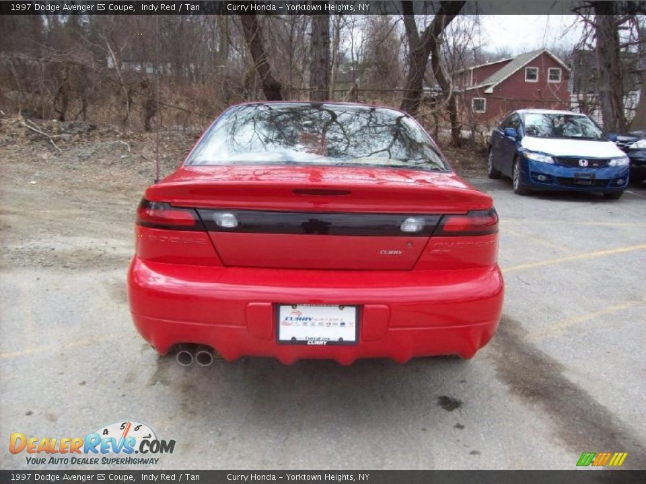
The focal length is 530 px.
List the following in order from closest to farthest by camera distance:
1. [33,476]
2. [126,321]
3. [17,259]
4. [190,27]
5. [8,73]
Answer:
1. [33,476]
2. [126,321]
3. [17,259]
4. [8,73]
5. [190,27]

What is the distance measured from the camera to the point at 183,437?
256cm

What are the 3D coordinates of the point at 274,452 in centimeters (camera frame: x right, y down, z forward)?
(-22, 97, 247)

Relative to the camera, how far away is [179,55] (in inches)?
652

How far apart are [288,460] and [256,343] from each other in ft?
1.81

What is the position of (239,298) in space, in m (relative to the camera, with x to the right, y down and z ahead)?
(-0.36, 0.24, 2.33)

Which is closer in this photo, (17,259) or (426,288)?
(426,288)

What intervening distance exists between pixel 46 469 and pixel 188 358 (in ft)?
2.47

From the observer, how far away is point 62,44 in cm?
1325

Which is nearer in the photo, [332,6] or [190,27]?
[332,6]

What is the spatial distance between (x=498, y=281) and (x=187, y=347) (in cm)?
154

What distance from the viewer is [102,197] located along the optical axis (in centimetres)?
769

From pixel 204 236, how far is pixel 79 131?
9818 millimetres

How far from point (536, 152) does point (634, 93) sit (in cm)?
1118

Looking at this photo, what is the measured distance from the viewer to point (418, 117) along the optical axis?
13242 millimetres

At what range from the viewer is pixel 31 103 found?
1139 cm

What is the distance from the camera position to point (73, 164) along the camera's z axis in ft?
31.5

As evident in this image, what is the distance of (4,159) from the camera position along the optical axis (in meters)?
9.40

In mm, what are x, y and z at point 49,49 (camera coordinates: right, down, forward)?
(-6037, -4255, 11805)

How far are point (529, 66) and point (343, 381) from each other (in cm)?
4832

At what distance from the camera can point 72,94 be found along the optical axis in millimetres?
11609

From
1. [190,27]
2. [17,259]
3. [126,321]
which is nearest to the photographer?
[126,321]

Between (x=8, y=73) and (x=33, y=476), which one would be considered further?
(x=8, y=73)
